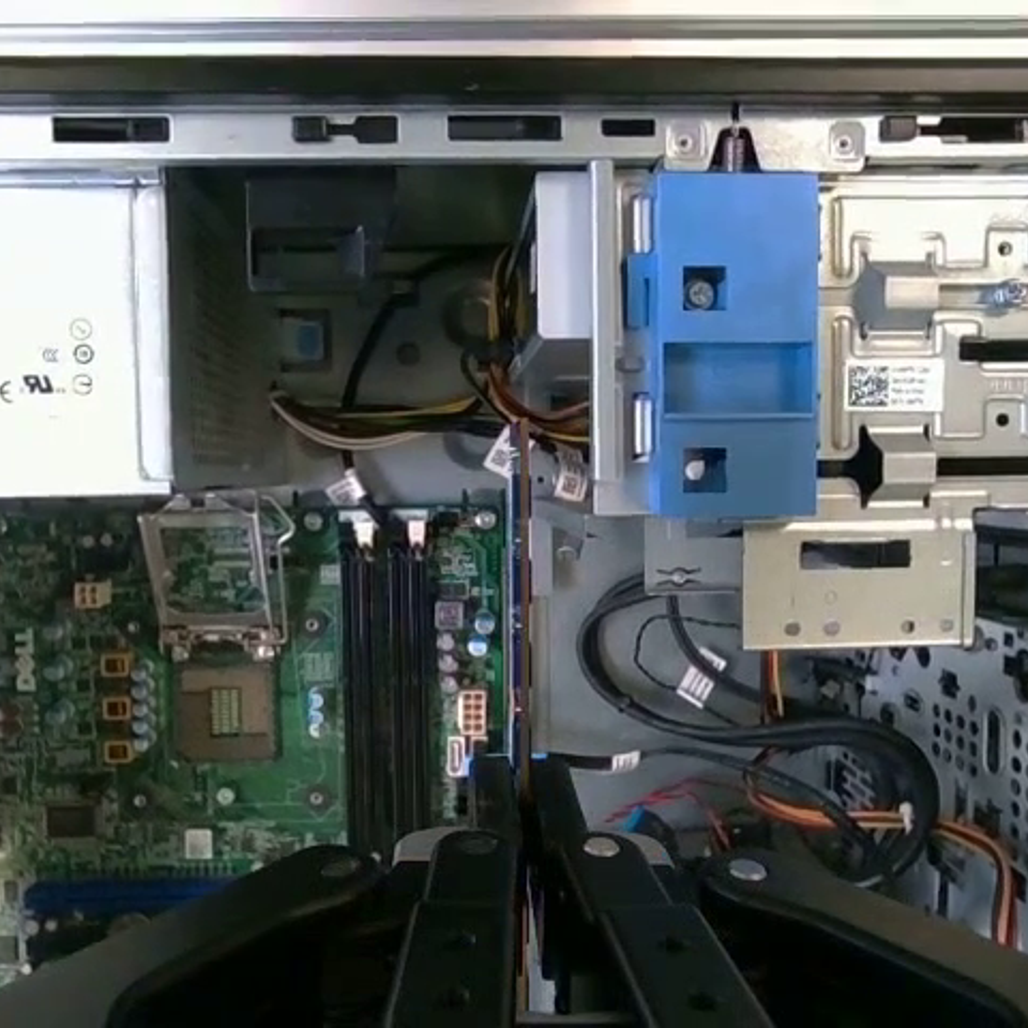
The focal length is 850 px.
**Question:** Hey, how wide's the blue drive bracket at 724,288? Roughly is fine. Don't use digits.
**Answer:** four centimetres

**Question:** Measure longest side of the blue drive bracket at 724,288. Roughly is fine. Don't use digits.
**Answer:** eight centimetres

